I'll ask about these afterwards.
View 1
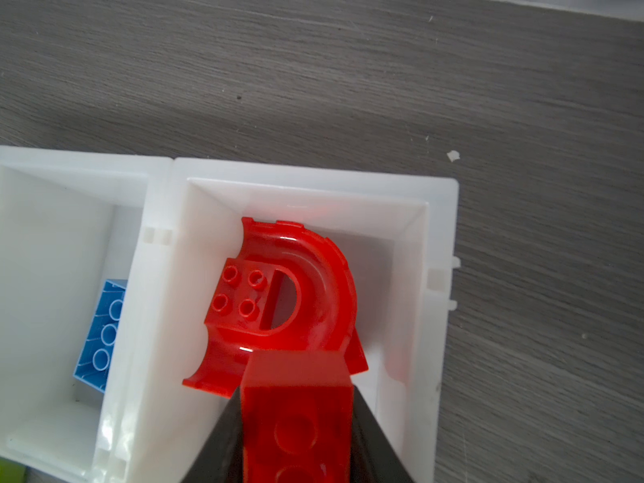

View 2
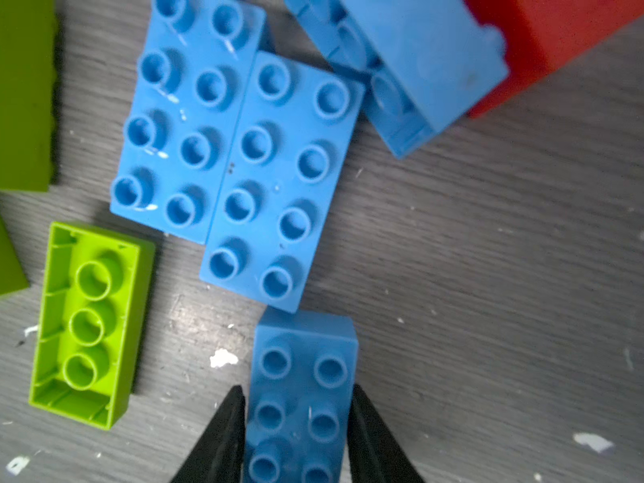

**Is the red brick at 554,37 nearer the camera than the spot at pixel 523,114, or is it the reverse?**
red brick at 554,37

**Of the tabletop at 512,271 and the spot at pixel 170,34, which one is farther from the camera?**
tabletop at 512,271

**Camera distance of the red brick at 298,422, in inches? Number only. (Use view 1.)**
2.9

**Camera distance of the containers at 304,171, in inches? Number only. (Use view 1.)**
4.3

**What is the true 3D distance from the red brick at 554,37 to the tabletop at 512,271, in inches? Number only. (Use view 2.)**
2.5

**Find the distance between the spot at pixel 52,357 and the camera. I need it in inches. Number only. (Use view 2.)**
3.6

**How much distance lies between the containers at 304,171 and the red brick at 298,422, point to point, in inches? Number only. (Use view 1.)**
3.2

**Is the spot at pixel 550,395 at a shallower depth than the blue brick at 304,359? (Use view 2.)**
No

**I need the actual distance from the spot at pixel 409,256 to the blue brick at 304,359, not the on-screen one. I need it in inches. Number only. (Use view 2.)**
1.9

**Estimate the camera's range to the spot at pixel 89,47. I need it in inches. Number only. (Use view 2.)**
3.5

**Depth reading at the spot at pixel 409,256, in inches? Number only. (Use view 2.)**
3.9

